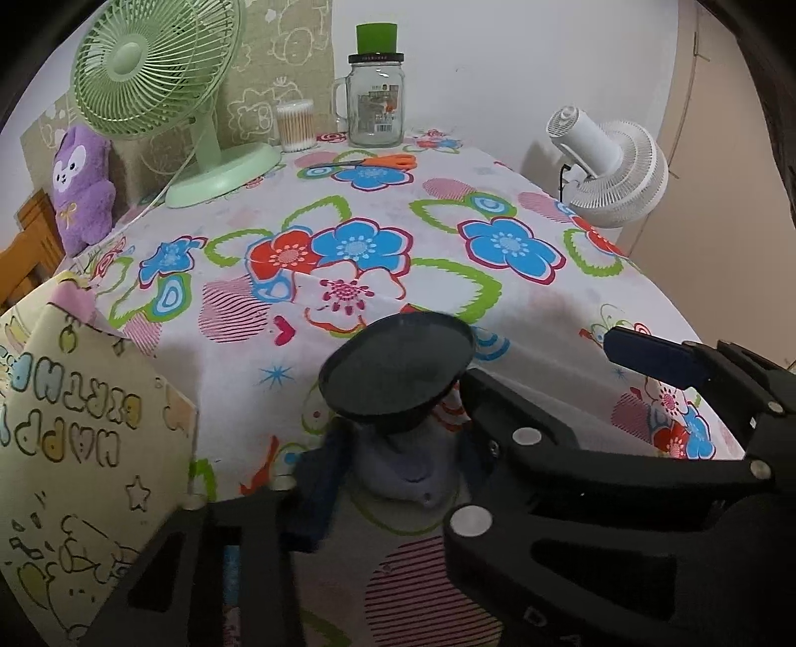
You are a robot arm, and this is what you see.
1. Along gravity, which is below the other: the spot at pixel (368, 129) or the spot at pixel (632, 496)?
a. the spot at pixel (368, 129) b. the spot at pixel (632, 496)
a
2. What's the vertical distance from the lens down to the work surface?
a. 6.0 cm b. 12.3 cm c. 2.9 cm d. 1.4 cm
b
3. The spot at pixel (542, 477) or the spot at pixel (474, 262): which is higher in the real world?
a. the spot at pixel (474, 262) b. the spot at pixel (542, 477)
b
